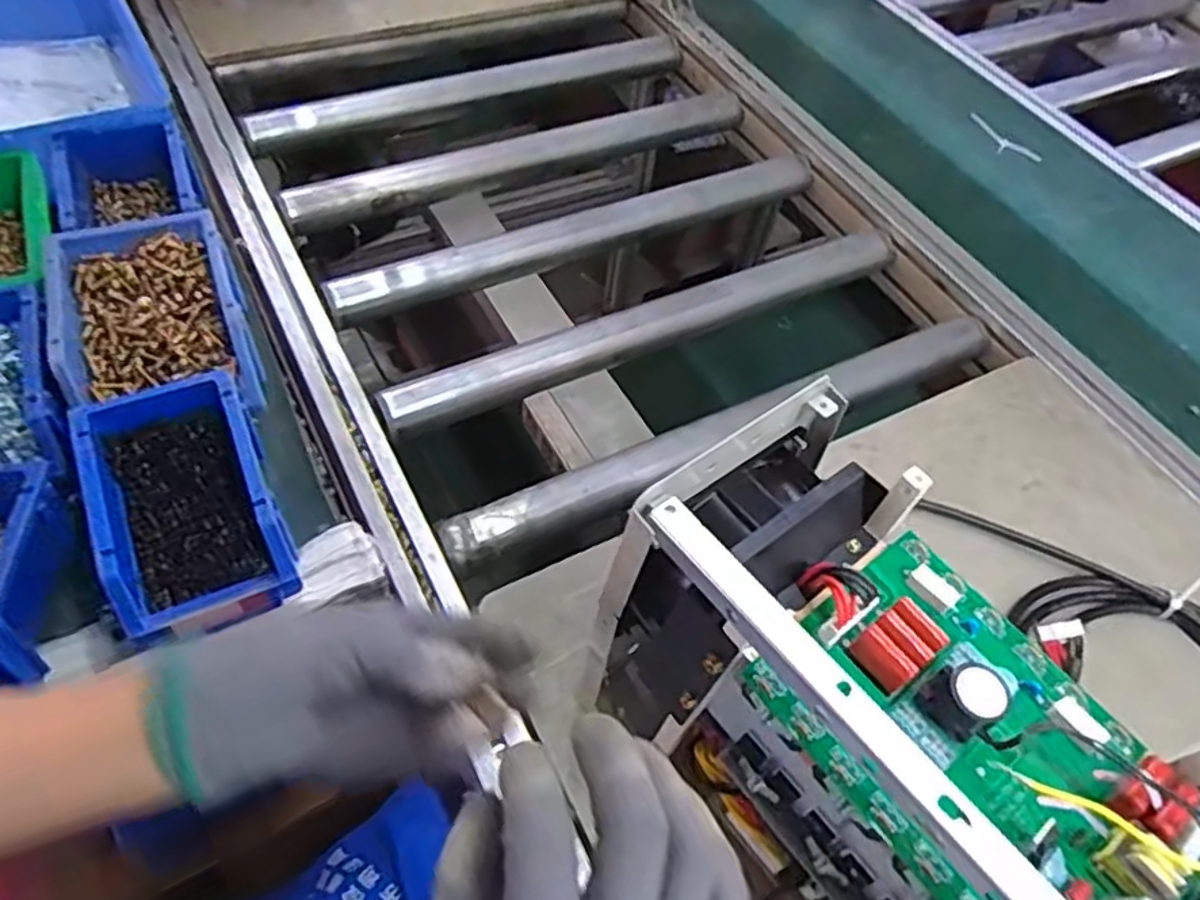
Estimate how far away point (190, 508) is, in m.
0.478
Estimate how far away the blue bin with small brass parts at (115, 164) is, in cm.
68.7
